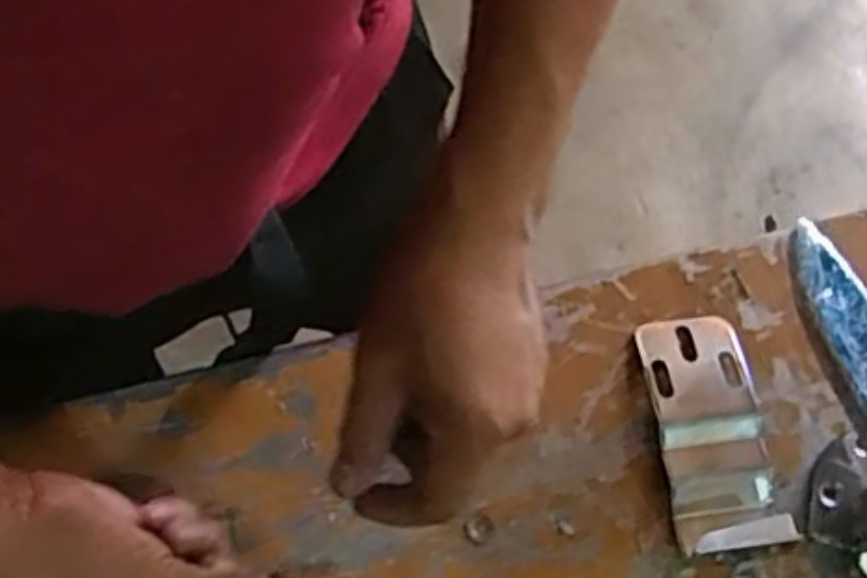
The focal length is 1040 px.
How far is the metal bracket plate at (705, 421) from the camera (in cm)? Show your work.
Endpoints: (690, 317), (740, 550)
Actual size ≈ 12.9 cm
Size in the image = √((740 − 690)² + (550 − 317)²) = 238 px
Distance from the camera = focal length × actual size / size in the image = 1040 × 12.9 / 238 = 56.4 cm
